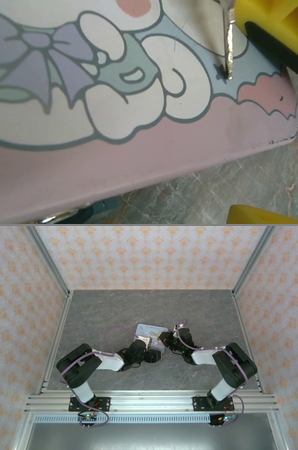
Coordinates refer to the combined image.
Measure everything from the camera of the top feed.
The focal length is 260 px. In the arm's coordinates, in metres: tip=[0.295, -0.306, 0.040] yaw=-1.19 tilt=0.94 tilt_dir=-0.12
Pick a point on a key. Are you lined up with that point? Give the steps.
Key: pixel (227, 30)
Spot straight below the gripper: (98, 216)
Gap right in the image ~ -0.003 m
Gap up in the image ~ 0.045 m
Image right, in the arm's axes = (cos(yaw), sin(yaw)) = (cos(-1.19), sin(-1.19)) = (0.372, -0.928)
Image up, in the arm's axes = (-sin(yaw), cos(yaw)) = (0.928, 0.372)
Move = gap right * image right + gap up * image up = -0.003 * (0.372, -0.928) + 0.045 * (0.928, 0.372) = (0.041, 0.020) m
New position = tip + move = (0.295, -0.306) + (0.041, 0.020) = (0.336, -0.286) m
Distance to move = sqrt(0.041**2 + 0.020**2) = 0.046 m
Lined up (within 0.02 m)? 0.046 >= 0.02, so no
